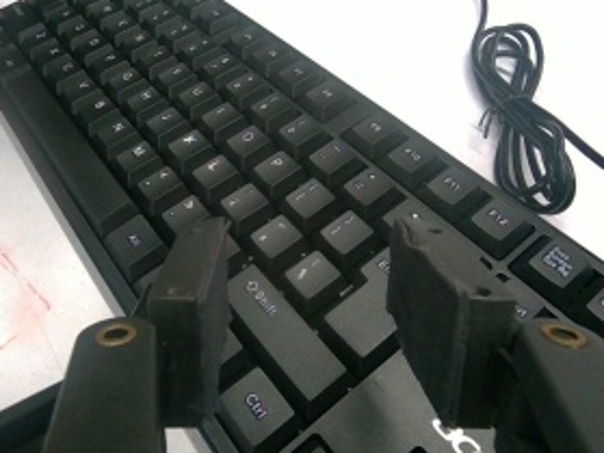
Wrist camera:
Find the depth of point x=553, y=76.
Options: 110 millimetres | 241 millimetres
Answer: 241 millimetres
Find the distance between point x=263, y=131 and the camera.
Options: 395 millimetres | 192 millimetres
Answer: 192 millimetres
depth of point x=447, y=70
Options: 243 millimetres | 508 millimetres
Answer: 243 millimetres
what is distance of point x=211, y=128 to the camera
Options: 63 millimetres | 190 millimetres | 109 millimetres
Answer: 190 millimetres
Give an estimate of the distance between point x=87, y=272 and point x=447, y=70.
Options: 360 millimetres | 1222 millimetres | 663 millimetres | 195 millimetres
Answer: 195 millimetres
